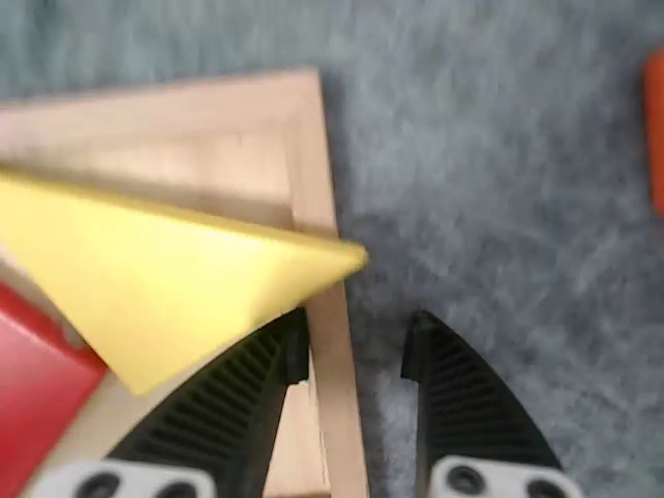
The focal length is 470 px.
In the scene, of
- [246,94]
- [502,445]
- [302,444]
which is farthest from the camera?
[302,444]

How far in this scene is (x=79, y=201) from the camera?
10.8 centimetres

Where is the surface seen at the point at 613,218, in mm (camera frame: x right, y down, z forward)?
(68, -8, 117)

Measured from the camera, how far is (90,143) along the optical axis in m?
0.113

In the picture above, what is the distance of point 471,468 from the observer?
7.5 centimetres

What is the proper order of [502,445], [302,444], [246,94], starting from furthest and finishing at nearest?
[302,444] > [246,94] > [502,445]

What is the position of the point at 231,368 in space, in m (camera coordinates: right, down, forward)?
(-0.023, 0.025, 0.100)

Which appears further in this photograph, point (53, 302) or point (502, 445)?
point (53, 302)

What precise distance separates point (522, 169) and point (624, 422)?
0.253ft

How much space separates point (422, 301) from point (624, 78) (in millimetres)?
72

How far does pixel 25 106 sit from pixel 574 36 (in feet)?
0.428

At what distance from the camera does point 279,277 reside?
111 millimetres

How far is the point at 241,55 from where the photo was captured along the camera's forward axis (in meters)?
0.112

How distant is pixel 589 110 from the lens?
113mm

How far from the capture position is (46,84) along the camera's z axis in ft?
0.374

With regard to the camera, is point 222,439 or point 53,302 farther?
point 53,302

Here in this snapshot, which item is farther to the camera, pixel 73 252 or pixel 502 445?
pixel 73 252

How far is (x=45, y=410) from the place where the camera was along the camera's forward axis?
12.3 cm

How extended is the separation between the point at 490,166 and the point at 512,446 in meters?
0.065

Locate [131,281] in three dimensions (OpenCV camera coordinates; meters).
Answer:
(-0.051, 0.008, 0.114)

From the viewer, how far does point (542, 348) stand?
0.411 ft

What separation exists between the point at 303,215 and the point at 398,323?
3.9cm

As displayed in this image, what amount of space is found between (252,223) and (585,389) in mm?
100
